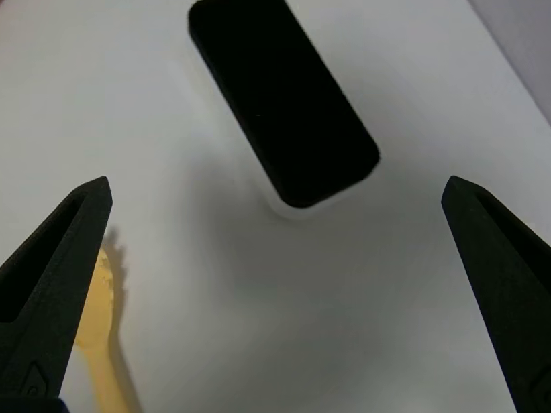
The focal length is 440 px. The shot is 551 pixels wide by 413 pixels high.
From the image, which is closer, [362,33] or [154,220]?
[154,220]

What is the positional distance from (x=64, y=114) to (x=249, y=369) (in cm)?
17.8

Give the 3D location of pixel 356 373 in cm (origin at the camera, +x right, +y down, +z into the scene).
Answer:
(4.2, 8.8, 23.2)

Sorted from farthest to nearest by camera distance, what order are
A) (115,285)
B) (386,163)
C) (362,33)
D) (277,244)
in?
1. (362,33)
2. (386,163)
3. (277,244)
4. (115,285)

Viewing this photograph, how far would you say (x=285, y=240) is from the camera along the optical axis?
245 mm

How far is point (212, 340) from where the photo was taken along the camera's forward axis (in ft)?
0.736

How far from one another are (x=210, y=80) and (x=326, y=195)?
105 mm

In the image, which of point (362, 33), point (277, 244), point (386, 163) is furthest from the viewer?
point (362, 33)

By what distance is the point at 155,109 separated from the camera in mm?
254

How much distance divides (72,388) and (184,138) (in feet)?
0.479

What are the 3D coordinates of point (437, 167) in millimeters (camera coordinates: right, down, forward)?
(97, -24, 272)

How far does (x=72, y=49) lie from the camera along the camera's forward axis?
25.6cm

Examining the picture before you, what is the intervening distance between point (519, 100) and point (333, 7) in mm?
134

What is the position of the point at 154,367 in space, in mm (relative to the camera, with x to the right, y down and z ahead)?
(-62, 82, 216)

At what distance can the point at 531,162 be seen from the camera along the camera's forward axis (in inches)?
11.13

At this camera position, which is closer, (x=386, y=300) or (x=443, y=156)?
(x=386, y=300)

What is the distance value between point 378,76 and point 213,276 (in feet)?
0.536

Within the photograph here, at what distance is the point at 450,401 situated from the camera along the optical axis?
0.236 meters

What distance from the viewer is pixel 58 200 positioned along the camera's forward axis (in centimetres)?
23.1

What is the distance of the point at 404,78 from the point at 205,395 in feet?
0.734

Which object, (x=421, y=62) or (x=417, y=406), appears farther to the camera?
(x=421, y=62)

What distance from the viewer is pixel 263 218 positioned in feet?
0.807

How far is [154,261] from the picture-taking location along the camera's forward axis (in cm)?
23.0
